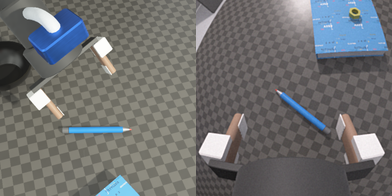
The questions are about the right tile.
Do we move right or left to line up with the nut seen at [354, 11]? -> Right
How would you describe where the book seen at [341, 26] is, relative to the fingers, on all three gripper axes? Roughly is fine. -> Right 84 mm; up 73 mm; forward 144 mm
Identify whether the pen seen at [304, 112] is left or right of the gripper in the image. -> Right
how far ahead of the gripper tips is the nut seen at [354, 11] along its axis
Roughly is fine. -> 156 mm
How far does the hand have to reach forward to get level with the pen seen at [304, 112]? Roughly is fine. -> 77 mm
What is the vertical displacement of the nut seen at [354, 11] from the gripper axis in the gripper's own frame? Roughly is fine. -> Up 105 mm
